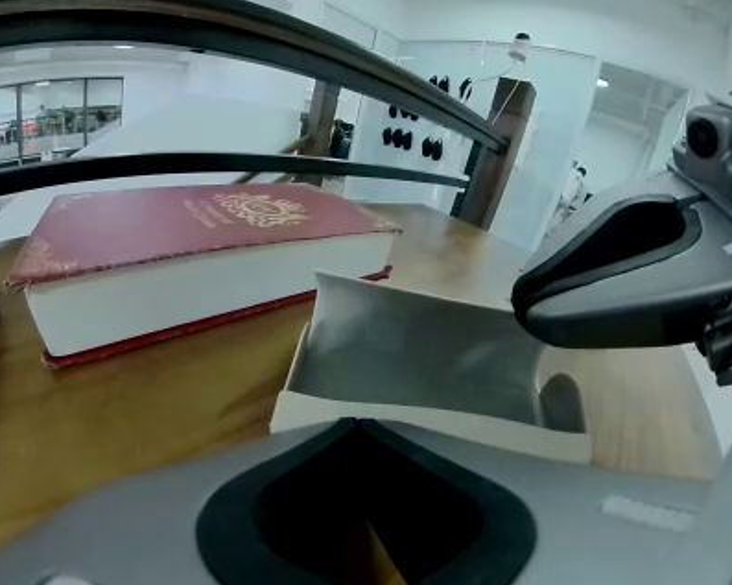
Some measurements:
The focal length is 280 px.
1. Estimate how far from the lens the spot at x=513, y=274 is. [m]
0.374 metres
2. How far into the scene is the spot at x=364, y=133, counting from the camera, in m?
3.516 metres
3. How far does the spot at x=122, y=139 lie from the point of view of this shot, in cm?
118.5 centimetres
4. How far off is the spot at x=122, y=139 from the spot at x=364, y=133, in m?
3.012 metres
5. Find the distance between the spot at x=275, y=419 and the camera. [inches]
4.6 inches
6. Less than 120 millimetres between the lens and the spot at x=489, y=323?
no
